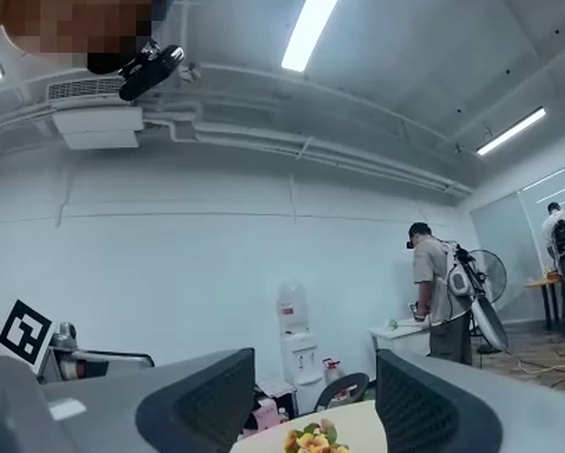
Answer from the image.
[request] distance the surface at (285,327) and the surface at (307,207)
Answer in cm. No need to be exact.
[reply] 140cm
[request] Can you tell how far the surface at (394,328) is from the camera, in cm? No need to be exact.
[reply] 159cm
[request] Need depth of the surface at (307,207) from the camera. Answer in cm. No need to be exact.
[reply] 254cm
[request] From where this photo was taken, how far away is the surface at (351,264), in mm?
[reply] 2408mm
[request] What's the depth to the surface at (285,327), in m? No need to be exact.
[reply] 1.81m
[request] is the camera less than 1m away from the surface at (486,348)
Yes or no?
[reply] No
